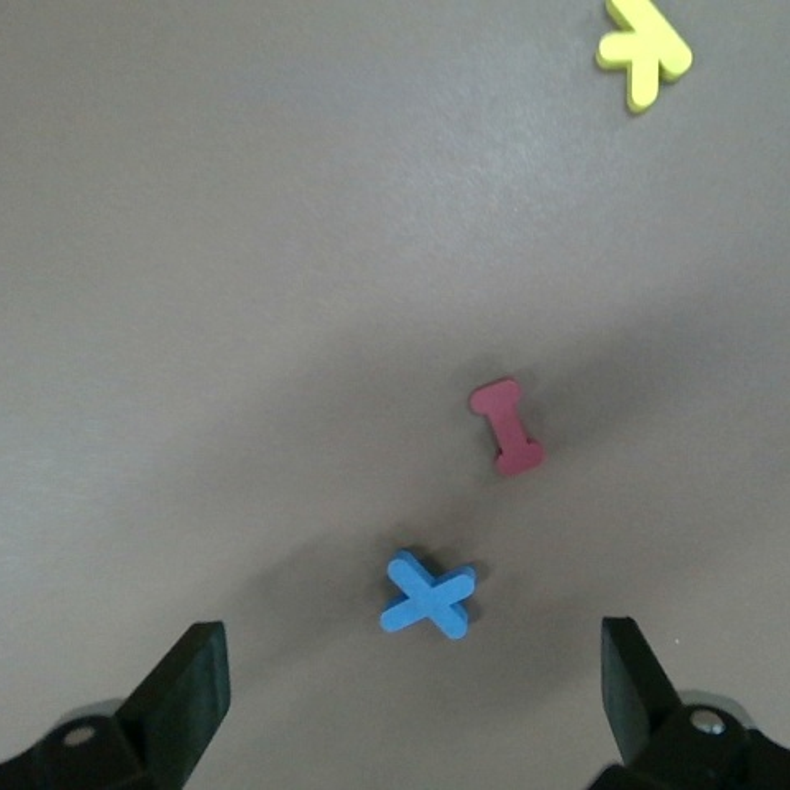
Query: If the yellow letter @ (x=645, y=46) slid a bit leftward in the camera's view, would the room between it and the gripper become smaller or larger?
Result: smaller
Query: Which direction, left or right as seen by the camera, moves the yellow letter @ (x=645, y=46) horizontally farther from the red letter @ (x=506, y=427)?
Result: right
